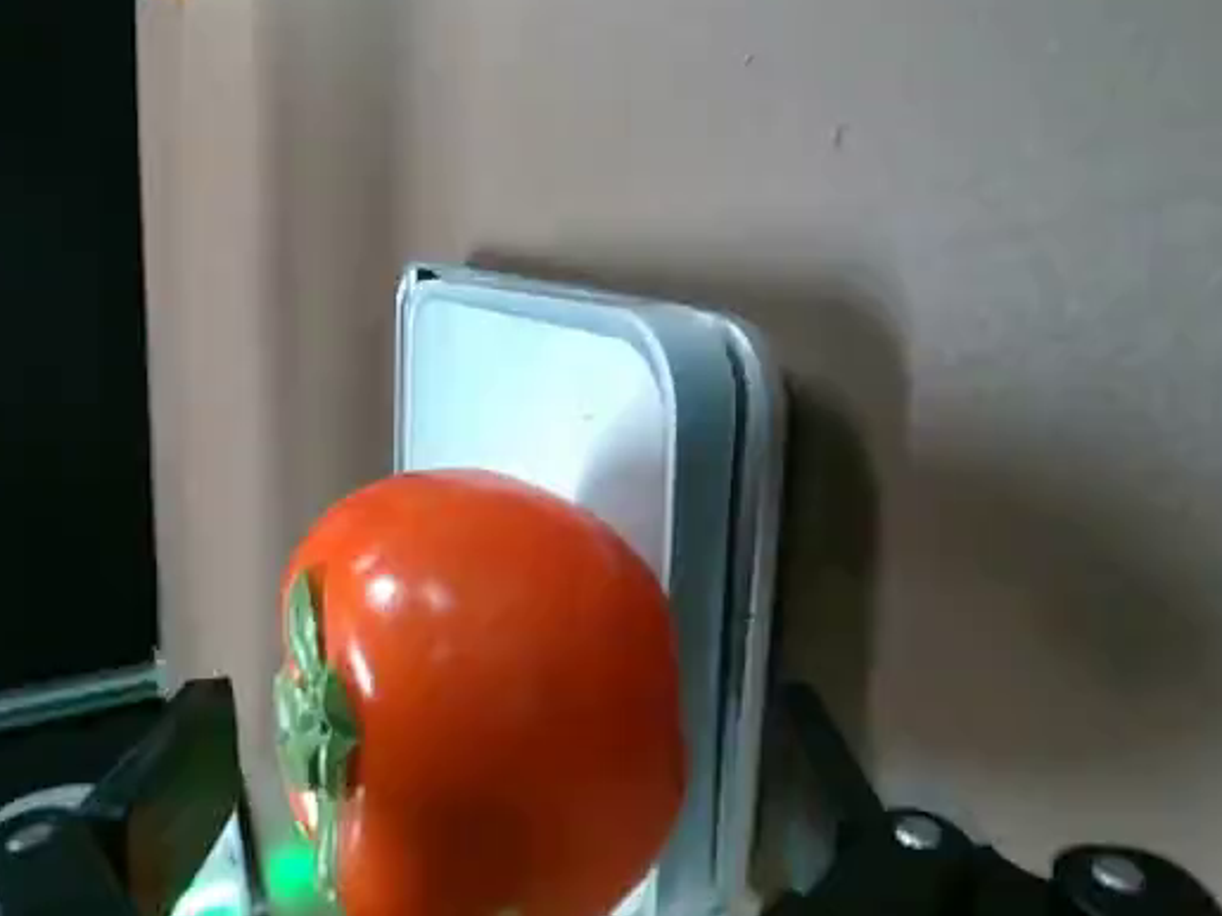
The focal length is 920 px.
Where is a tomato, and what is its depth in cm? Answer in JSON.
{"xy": [499, 770], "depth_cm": 13.3}
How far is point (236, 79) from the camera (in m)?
0.673
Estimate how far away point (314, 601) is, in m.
0.153
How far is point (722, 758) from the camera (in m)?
0.187
